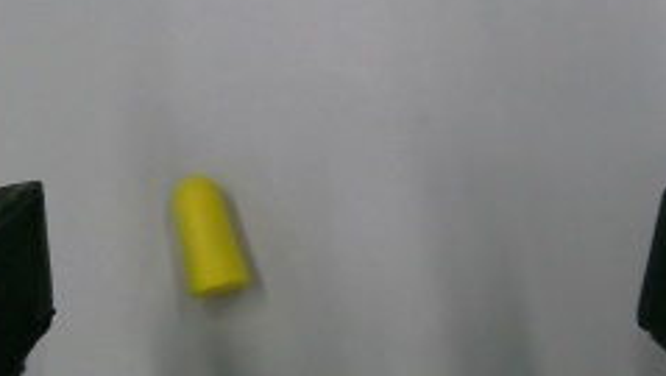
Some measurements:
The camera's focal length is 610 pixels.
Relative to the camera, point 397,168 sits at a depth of 5.3 inches.
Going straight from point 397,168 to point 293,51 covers 1.4 inches.
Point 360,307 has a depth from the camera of 5.0 inches.
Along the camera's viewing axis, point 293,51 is 5.5 inches out.
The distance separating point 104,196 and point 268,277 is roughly 1.6 inches.
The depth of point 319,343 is 5.0 inches.
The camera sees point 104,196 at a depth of 5.1 inches.
